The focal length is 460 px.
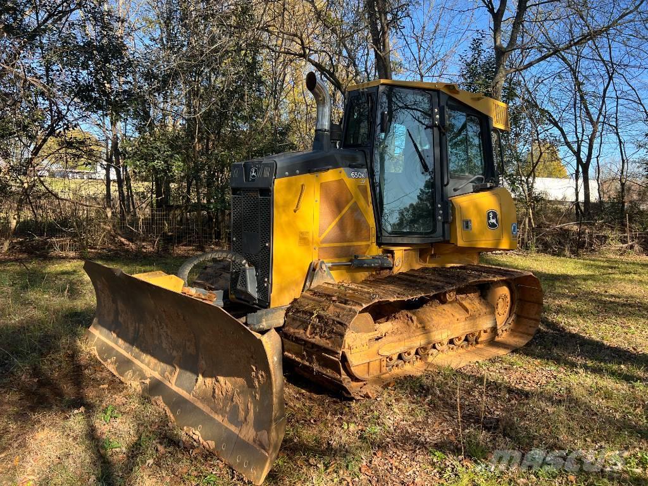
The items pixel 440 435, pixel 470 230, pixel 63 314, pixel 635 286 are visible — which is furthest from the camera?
pixel 635 286

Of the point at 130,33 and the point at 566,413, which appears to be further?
the point at 130,33

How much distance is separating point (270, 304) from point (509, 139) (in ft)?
40.5

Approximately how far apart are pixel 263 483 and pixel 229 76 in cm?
869

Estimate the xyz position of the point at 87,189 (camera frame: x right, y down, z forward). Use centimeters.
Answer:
(-637, -144, 1230)

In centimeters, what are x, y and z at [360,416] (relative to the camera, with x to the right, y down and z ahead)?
(29, 140, 369)

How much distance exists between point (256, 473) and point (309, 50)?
10078 millimetres

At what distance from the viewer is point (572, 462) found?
3.07 metres

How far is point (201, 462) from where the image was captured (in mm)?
3051

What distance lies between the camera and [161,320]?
3.98 m

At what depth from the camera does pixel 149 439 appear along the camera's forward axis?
10.8 ft

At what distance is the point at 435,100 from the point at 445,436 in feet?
10.7

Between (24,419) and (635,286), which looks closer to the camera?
(24,419)

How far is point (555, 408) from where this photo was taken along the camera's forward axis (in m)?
3.75

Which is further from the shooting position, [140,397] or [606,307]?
[606,307]

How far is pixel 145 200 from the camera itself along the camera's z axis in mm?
12367

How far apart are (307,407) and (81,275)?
6.97 meters

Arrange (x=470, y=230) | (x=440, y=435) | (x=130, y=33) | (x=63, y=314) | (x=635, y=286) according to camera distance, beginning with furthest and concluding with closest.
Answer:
1. (x=130, y=33)
2. (x=635, y=286)
3. (x=63, y=314)
4. (x=470, y=230)
5. (x=440, y=435)

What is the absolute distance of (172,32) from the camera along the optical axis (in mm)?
11000

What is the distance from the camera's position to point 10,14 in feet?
32.2

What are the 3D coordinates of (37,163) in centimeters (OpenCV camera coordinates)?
(-657, -182, 1047)

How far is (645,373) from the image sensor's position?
459cm

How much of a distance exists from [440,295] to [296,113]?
1179cm
